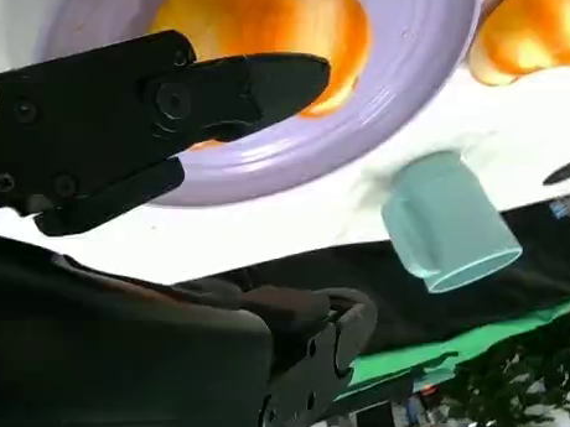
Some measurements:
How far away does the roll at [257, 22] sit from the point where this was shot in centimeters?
16.0
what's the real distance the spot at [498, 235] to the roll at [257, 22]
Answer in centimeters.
27.7
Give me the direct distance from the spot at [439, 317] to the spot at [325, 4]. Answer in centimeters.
77.2
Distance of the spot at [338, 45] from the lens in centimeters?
18.0
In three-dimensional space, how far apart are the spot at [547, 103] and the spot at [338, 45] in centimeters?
27.3
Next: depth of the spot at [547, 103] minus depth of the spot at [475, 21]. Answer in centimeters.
16.3
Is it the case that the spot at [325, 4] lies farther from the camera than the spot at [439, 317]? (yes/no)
no
